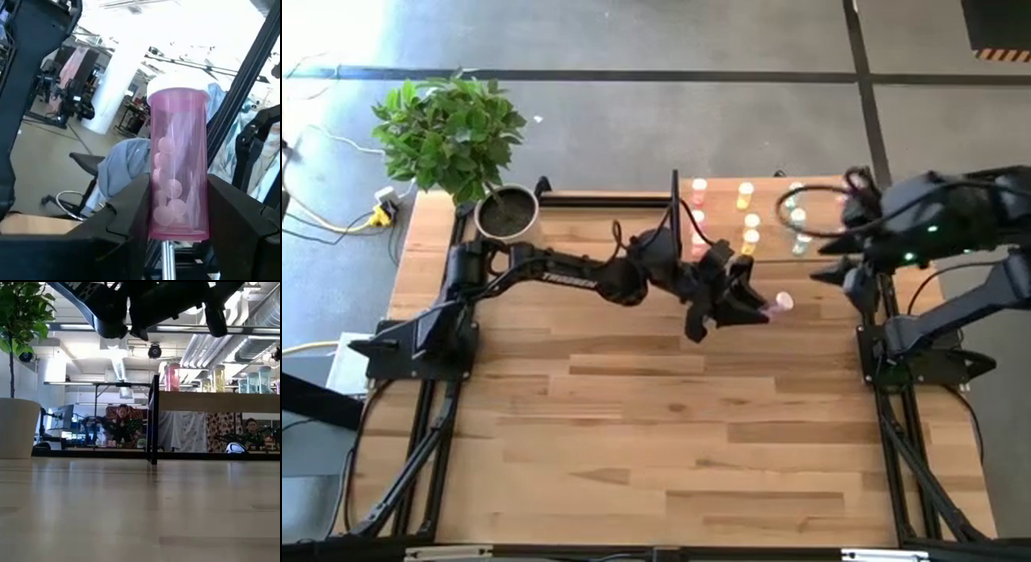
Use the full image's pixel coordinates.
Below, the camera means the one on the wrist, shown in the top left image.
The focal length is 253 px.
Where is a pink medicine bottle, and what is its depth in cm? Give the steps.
Pixel: (178, 162)
Endpoints: (179, 86), (179, 240)
Size in pixels = 240 - 86 = 154 px
Actual size ≈ 5.8 cm
Depth = focal length × actual size / size in pixels = 253 × 5.8 / 154 = 9.5 cm
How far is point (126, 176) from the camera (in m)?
1.909
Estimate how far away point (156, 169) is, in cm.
9.7
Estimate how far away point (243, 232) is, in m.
0.068
